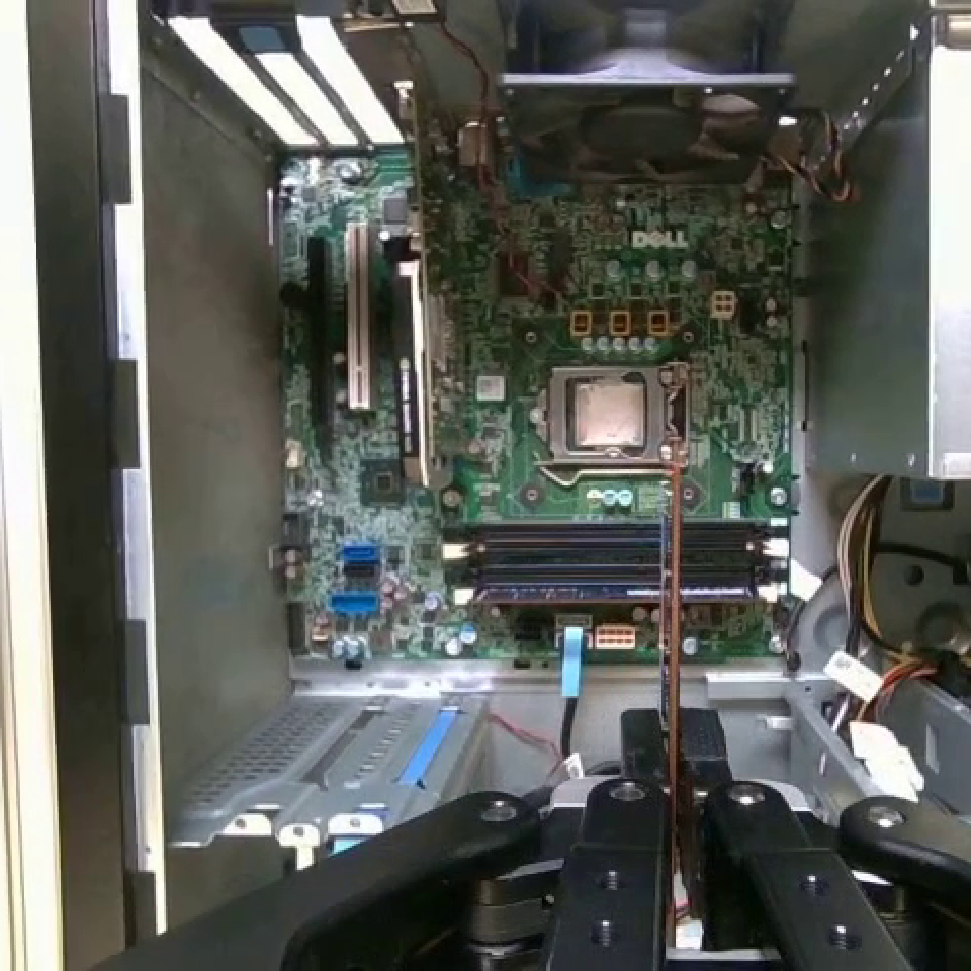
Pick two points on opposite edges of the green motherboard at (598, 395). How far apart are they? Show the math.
Physical size ≈ 24.3 cm
Edges: (285, 394), (790, 397)
Size in the image = √((790 - 285)² + (397 - 394)²) = 505 px
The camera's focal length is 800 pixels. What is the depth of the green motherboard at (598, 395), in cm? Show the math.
Distance from the camera = focal length × physical size / size in the image = 800 × 24.3 / 505 = 38.5 cm
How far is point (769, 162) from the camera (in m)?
0.349
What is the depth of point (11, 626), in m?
0.405
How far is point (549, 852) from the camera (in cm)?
11.2
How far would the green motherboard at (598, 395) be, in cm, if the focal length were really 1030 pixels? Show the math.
Distance from the camera = focal length × physical size / size in the image = 1030 × 24.3 / 505 = 49.6 cm
